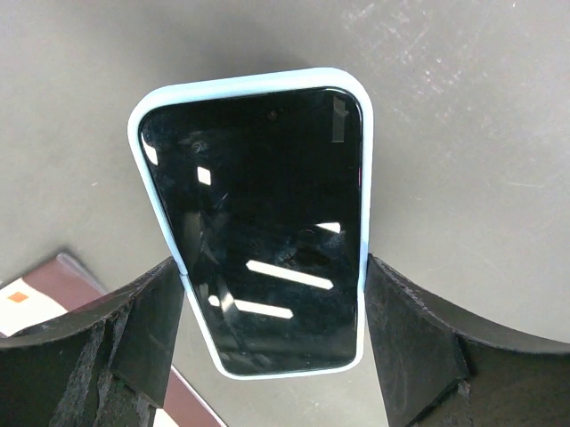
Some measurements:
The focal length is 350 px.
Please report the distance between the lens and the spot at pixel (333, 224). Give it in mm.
approximately 130 mm
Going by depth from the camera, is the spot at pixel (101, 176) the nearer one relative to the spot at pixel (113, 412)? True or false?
false
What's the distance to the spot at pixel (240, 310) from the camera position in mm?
approximately 154 mm
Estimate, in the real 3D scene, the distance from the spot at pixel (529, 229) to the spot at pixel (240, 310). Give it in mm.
approximately 137 mm
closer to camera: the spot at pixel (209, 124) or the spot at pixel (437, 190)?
the spot at pixel (209, 124)
